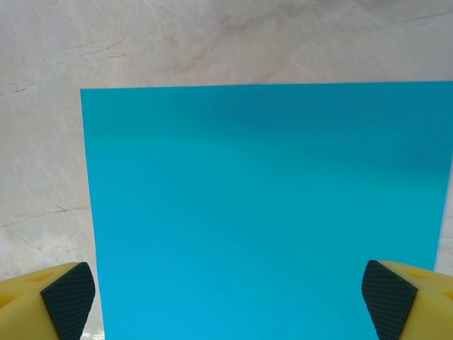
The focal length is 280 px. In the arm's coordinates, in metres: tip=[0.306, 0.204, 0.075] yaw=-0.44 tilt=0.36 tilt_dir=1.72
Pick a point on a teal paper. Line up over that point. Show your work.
Teal paper: at (245, 202)
Spot straight below the gripper: (250, 216)
Error right in the picture ≈ -0.003 m
Error up in the picture ≈ 0.008 m
Picture right, in the arm's axes = (cos(yaw), sin(yaw)) = (cos(-0.44), sin(-0.44)) = (0.905, -0.426)
Picture up, in the arm's axes = (-sin(yaw), cos(yaw)) = (0.426, 0.905)
Move = error right · picture right + error up · picture up = -0.003 · (0.905, -0.426) + 0.008 · (0.426, 0.905) = (0.001, 0.009) m
Goal = tip + move = (0.306, 0.204) + (0.001, 0.009) = (0.307, 0.213) m
Distance to move = √(0.001² + 0.009²) = 0.009 m
Lined up already (within 0.02 m)? 0.009 < 0.02, so yes
